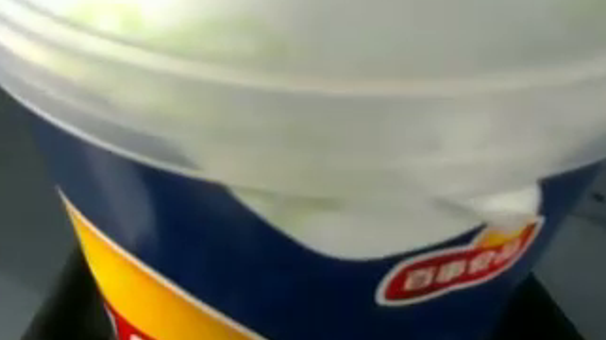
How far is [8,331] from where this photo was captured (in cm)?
23.7

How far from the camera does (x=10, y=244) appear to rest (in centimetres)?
26.5

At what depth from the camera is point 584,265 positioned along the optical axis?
0.287 metres

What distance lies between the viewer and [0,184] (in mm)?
287

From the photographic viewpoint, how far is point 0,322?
0.784 feet

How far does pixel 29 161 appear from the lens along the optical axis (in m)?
0.298

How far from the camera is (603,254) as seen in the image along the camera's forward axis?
0.961 ft
